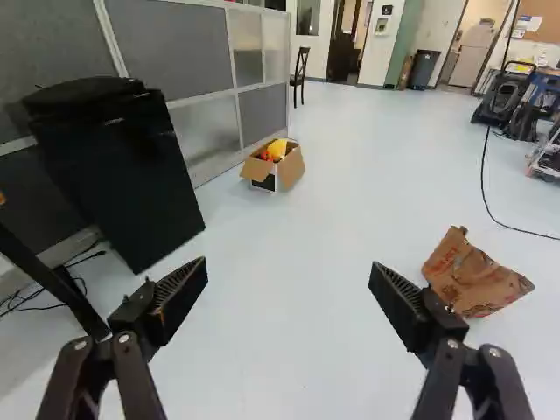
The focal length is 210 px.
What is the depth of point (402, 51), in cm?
514.6
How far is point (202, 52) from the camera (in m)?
1.403
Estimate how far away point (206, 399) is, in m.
0.747
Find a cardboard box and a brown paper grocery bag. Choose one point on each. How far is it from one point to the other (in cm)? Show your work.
Cardboard box: at (267, 175), depth ≈ 166.1 cm
Brown paper grocery bag: at (465, 277), depth ≈ 95.3 cm
Offset in the image plane ≈ 117.1 cm
Depth offset = 166.1 − 95.3 = 70.8 cm
Straight-line distance = √(offset in the image plane² + depth offset²) = √(117.1² + 70.8²) = 136.8 cm
